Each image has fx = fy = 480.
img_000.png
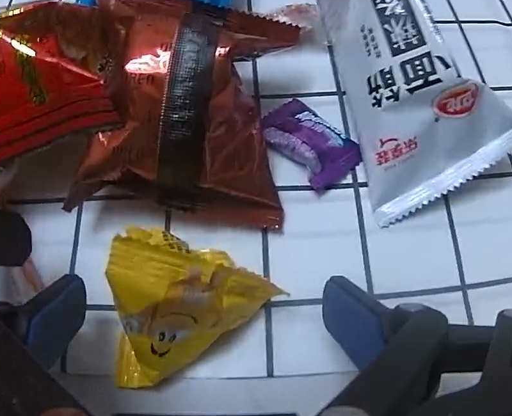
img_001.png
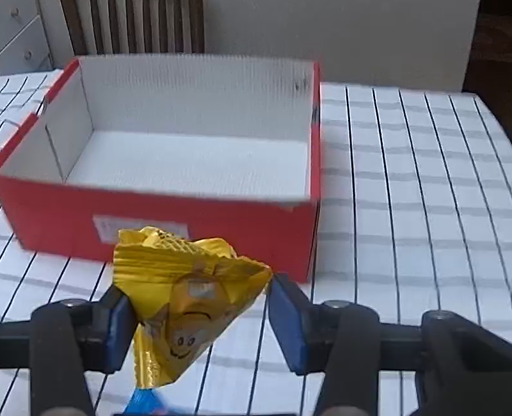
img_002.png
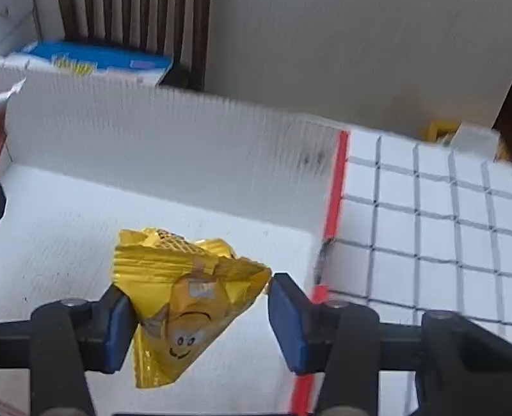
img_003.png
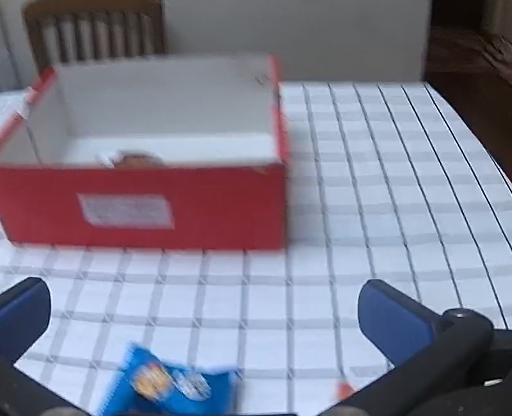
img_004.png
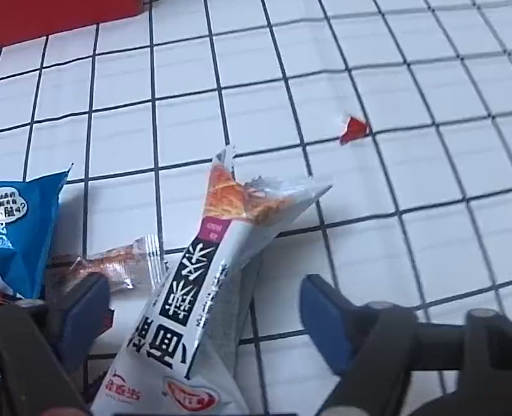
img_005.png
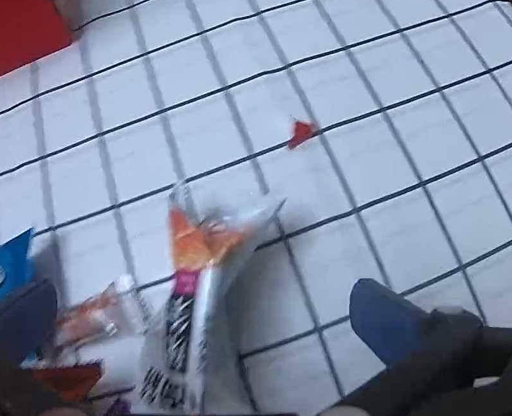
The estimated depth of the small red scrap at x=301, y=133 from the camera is 23.9 cm.
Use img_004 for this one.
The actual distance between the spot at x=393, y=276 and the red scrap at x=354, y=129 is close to 7.8 cm.
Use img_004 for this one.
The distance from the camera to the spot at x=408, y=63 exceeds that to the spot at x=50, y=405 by 20.2 cm.
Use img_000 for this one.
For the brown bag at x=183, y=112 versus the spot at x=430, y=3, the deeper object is the spot at x=430, y=3.
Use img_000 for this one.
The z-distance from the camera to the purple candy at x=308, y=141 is 18.6 cm.
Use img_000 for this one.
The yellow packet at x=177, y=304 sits 12.5 cm from the camera.
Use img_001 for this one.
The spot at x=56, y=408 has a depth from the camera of 5.8 cm.
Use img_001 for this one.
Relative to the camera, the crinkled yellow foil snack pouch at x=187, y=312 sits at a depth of 13.1 cm.
